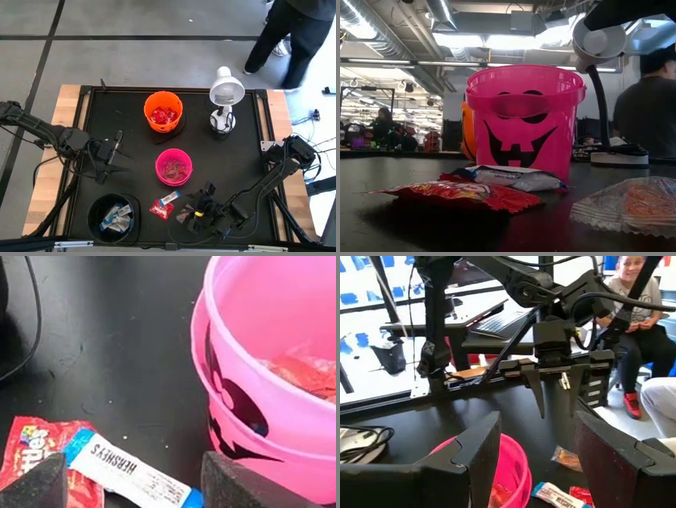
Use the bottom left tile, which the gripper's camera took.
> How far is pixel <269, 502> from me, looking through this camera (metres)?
Approximately 0.078 m.
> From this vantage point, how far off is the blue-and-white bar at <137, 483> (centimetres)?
23.1 cm.
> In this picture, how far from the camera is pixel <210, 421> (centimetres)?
I'd say 26.2 cm.
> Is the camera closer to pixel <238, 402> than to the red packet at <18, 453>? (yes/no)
yes
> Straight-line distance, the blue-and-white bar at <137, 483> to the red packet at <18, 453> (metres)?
That's roughly 0.085 m.
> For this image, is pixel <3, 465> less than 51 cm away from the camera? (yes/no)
yes
